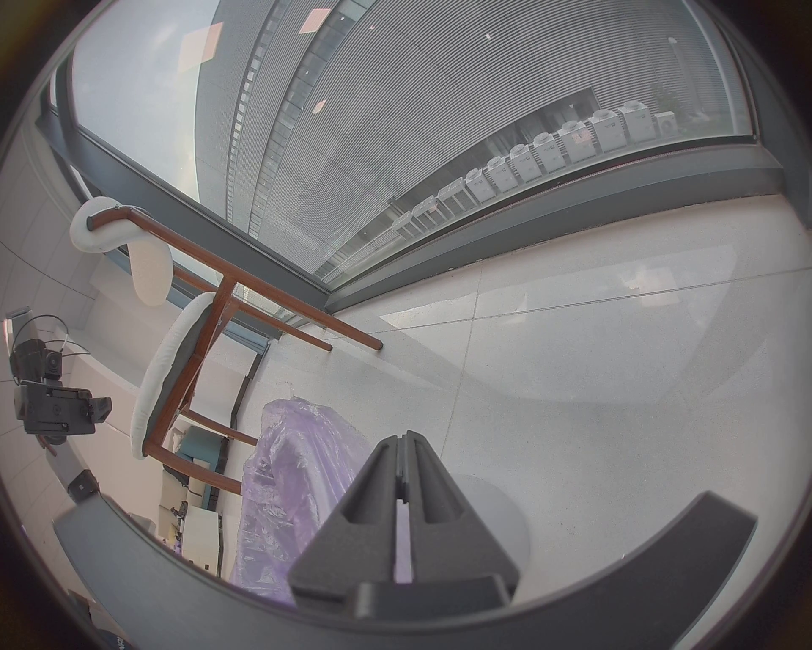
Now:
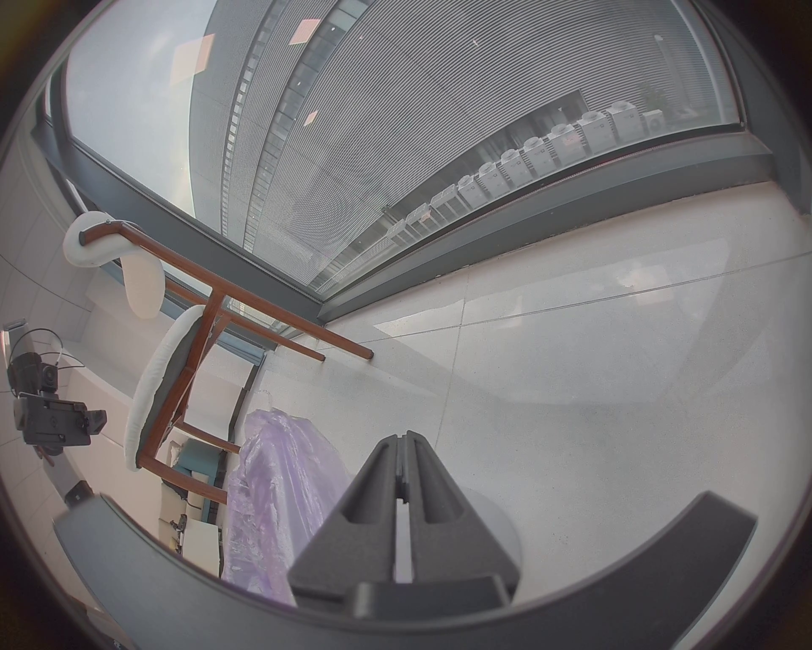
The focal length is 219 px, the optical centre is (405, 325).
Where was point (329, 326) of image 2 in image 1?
[337, 316]
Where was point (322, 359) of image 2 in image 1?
[329, 349]
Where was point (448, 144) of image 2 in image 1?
[461, 136]
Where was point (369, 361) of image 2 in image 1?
[378, 352]
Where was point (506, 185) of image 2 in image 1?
[514, 180]
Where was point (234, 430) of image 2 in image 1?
[237, 417]
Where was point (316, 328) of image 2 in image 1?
[327, 317]
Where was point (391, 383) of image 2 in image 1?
[399, 375]
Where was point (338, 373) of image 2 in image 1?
[345, 364]
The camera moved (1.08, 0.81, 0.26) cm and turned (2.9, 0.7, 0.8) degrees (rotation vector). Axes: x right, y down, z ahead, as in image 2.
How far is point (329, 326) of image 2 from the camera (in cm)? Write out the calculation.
Match in image 1: (337, 316)
Lens distortion: small
Without the rotation = (337, 316) rotated by (-2.9, -0.7, -0.8) degrees = (334, 328)
Disparity in x = 334 − 329 = 5 px, too small to triangulate
Estimated depth ≈ 92.2 cm
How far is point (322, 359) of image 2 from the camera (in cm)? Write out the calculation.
Match in image 1: (329, 349)
Lens distortion: small
Without the rotation = (329, 349) rotated by (-2.9, -0.7, -0.8) degrees = (326, 362)
Disparity in x = 326 − 322 = 4 px, too small to triangulate
Estimated depth ≈ 78.3 cm
